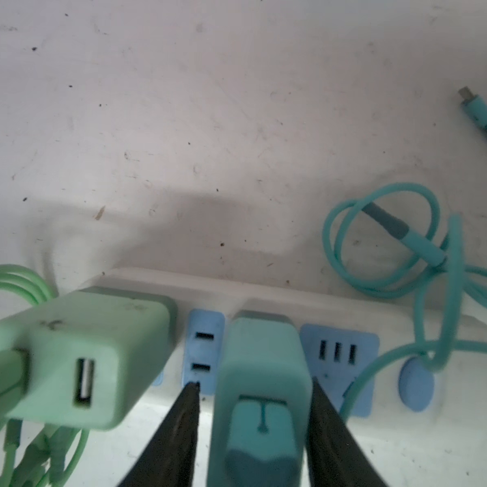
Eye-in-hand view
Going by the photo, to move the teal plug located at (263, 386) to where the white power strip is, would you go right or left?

right

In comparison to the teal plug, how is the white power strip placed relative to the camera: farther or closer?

farther

